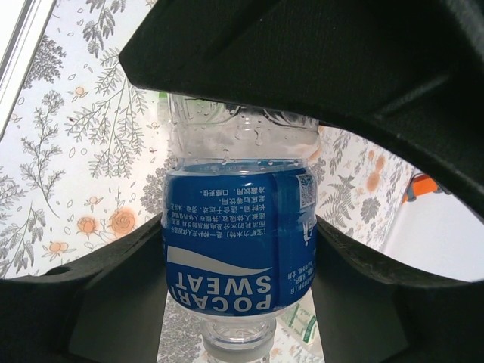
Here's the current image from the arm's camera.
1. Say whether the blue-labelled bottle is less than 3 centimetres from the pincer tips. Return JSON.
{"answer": false}
